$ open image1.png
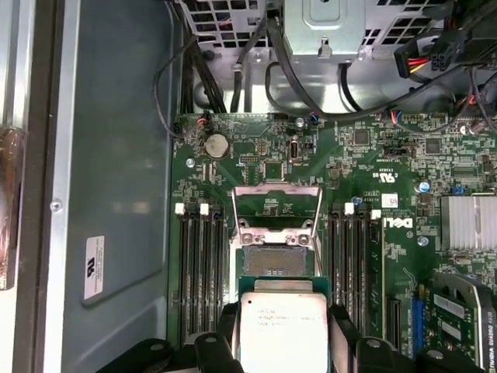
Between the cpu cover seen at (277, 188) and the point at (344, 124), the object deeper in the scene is the point at (344, 124).
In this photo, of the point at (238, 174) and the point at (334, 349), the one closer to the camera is the point at (334, 349).
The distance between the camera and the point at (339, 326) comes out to 0.128 meters.
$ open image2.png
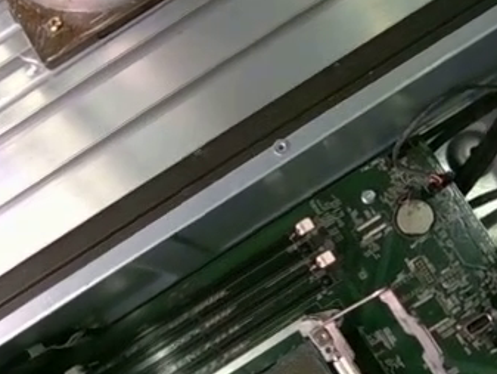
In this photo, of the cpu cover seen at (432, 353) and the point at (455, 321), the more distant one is the point at (455, 321).
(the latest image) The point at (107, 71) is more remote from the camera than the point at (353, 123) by 0.196 meters.
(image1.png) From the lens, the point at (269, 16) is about 0.209 meters away.
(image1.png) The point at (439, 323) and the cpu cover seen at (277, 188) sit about 0.149 meters from each other.
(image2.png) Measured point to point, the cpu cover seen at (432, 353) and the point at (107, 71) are 0.263 meters apart.
